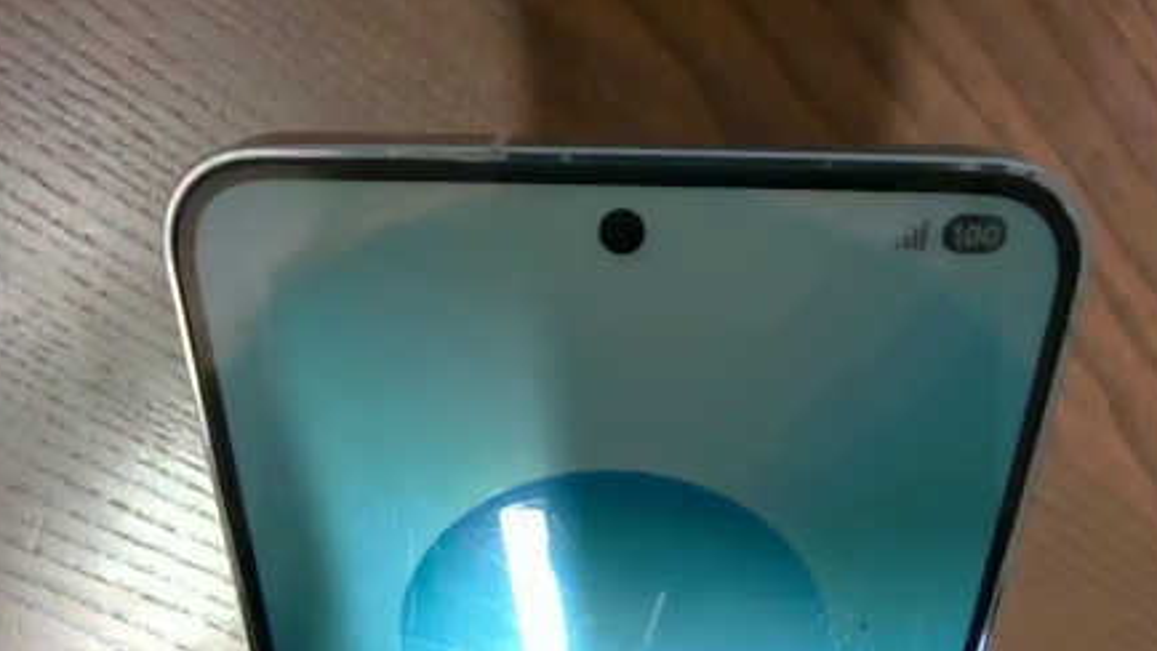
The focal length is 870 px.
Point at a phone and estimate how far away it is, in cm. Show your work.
Location: (625, 393)
Opposite edges: (225, 516), (1014, 516)
Size in pixels = 1014 - 225 = 789 px
Real size ~ 7.0 cm
Distance = focal length * real size / size in pixels = 870 * 7.0 / 789 = 7.7 cm
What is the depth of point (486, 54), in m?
0.167
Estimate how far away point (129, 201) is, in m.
0.167
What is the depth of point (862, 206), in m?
0.064
